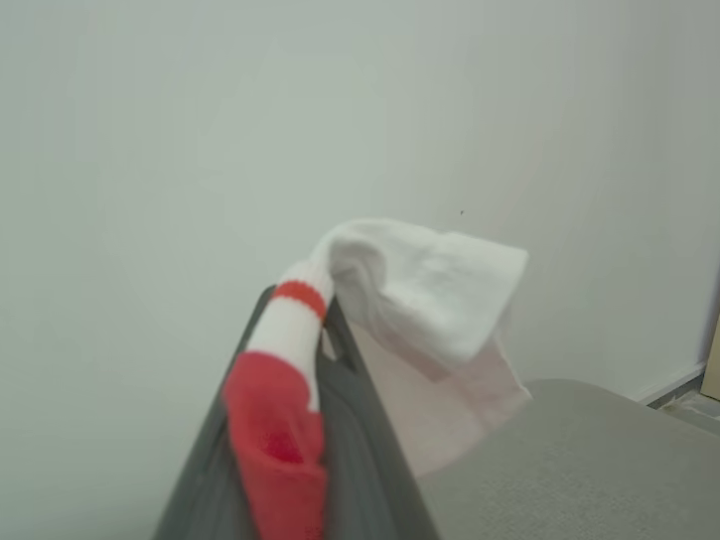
For pixel (695, 365) and pixel (671, 212), how much farther from the camera is the first, in mm? Answer in JSON. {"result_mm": 248}
Pixel (6, 242) or pixel (563, 334): which one is farther away from the camera? Answer in JSON. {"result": "pixel (563, 334)"}
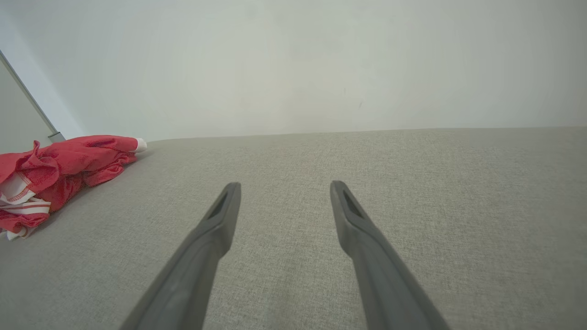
The garment located at (55, 170) or pixel (348, 26): which one is farther away from the camera? Answer in JSON. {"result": "pixel (348, 26)"}
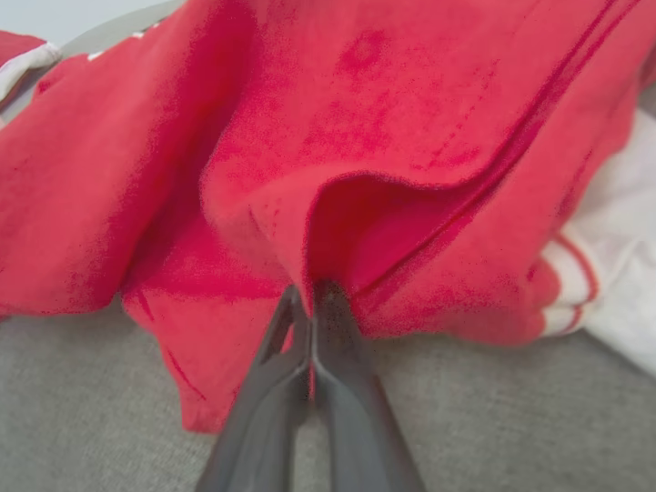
Pixel (618, 221) or pixel (20, 250): which one is farther away from the camera? Answer in JSON. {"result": "pixel (20, 250)"}
